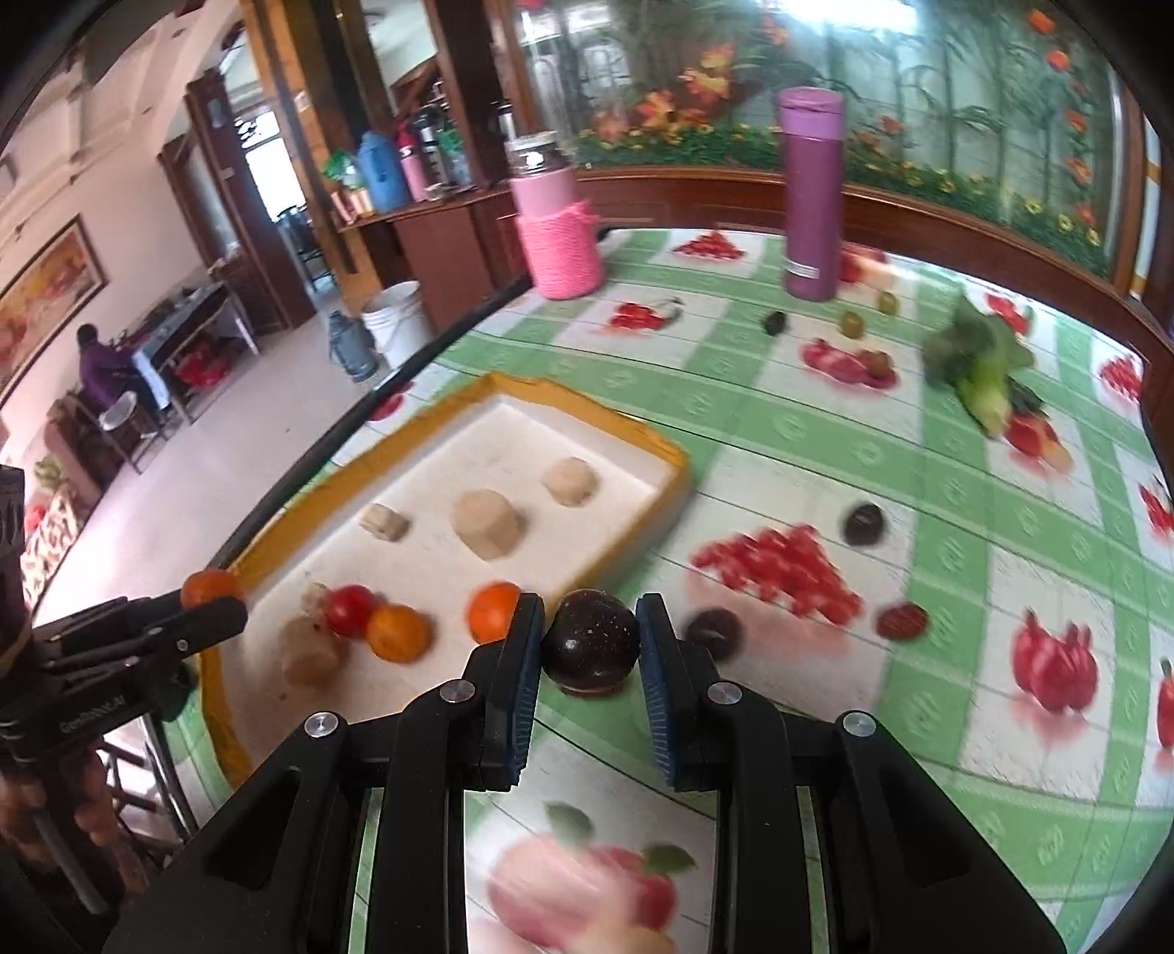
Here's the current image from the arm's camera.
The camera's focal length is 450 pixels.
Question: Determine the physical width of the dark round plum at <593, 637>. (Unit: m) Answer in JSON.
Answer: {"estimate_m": 0.023}

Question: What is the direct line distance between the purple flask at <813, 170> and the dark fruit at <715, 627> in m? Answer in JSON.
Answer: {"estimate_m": 0.388}

